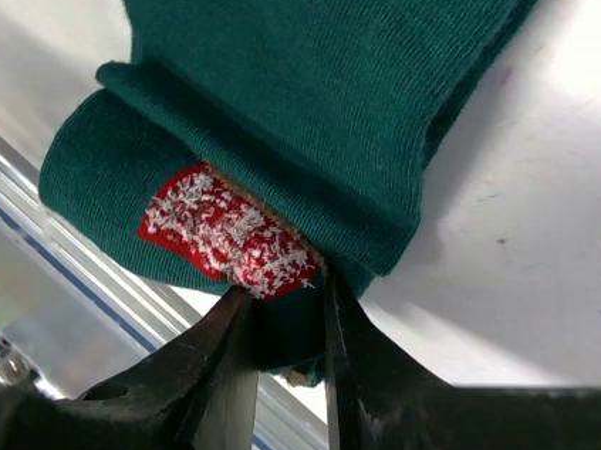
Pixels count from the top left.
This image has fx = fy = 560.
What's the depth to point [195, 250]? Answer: That's 12.9 centimeters.
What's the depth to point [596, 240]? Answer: That's 10.0 centimeters.
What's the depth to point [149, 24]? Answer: That's 12.5 centimeters.
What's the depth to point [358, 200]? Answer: That's 11.9 centimeters.
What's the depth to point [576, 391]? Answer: That's 3.3 centimeters.
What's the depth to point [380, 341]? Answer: That's 9.5 centimeters.
